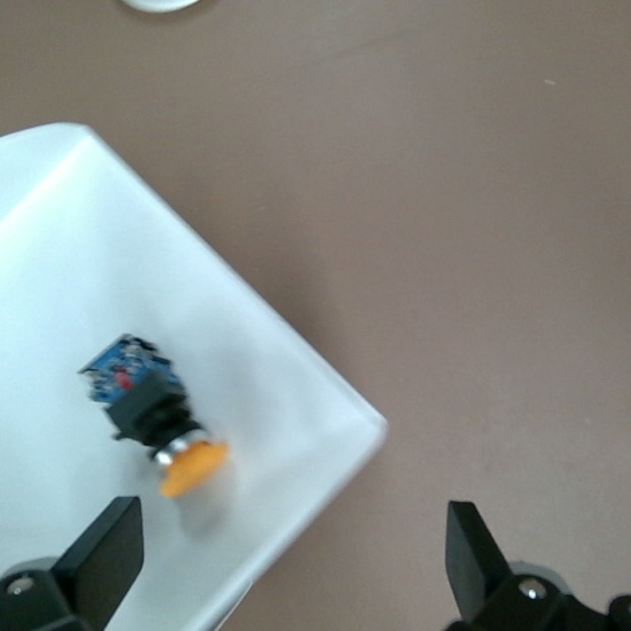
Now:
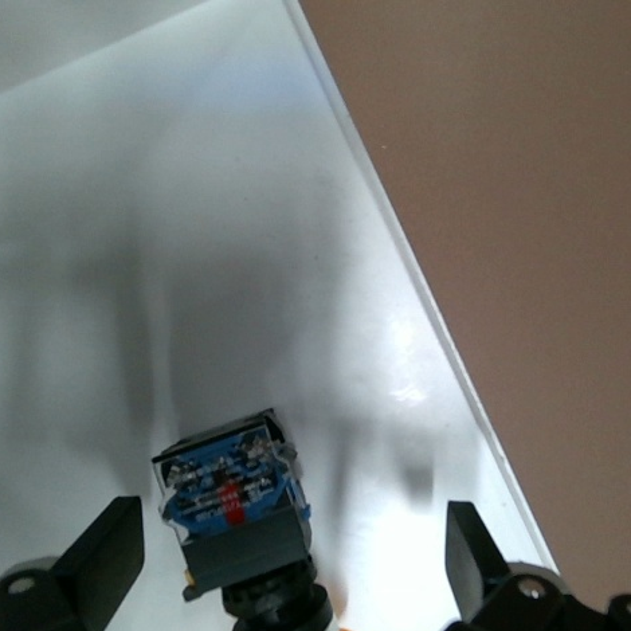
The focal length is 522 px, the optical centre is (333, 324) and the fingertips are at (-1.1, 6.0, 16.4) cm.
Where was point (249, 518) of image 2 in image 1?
[134, 384]
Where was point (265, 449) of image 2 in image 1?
[134, 348]
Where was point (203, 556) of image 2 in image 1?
[117, 411]
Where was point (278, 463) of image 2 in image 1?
[143, 353]
